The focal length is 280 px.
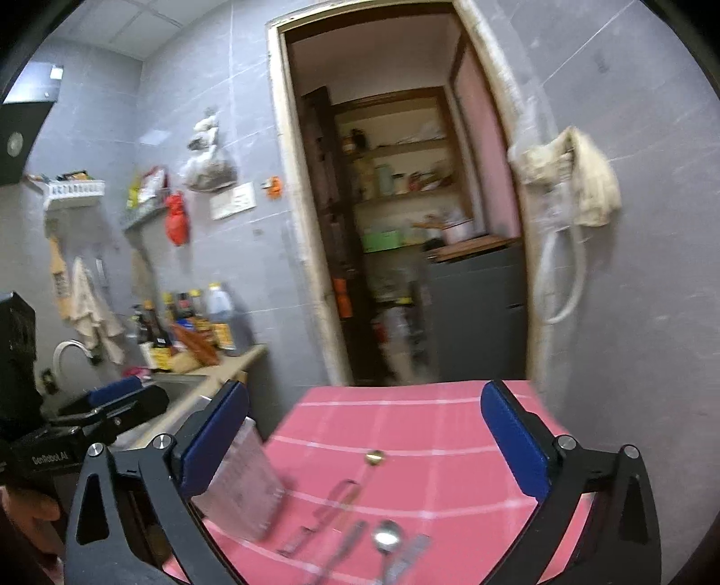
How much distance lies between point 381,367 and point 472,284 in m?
0.936

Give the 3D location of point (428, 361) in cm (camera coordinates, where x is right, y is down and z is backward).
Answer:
(42.7, 37.2, -172.8)

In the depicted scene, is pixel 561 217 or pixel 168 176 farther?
pixel 168 176

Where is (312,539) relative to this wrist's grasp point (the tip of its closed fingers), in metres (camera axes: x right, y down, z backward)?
(-0.060, 0.248, -0.110)

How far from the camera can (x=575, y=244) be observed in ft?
1.848

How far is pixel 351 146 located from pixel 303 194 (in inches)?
52.97

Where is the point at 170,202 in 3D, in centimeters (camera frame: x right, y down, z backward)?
(-69.7, -36.8, -78.2)

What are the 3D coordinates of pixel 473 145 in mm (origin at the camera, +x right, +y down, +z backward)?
(751, -1069, -1541)

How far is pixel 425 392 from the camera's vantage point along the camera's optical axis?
1.583 feet

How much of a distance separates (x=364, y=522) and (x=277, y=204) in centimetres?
82.7

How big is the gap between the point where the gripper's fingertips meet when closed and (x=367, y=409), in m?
0.379

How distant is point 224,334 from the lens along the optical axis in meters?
0.838

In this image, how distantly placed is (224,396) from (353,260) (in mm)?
1603

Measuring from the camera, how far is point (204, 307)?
0.927 meters

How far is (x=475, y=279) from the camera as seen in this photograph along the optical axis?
113.0 cm

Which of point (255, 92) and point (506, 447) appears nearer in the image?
point (506, 447)

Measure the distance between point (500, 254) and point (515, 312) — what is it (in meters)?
0.278

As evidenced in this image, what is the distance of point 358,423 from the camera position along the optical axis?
449 millimetres

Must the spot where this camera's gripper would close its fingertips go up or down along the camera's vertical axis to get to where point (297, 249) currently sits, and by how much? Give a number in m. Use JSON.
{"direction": "up", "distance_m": 0.204}

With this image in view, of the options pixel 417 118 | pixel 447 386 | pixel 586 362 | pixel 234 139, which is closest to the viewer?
pixel 447 386

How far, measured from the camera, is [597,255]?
54.0cm

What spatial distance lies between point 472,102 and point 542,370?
152.3 cm

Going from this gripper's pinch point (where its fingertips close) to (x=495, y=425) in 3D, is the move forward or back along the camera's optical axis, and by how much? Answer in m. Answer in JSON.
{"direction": "back", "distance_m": 0.038}

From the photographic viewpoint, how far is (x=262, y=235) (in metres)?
0.828

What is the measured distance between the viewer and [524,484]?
6.3 centimetres

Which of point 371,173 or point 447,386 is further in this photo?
point 371,173

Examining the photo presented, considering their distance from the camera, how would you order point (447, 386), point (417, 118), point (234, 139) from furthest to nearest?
point (417, 118) → point (234, 139) → point (447, 386)
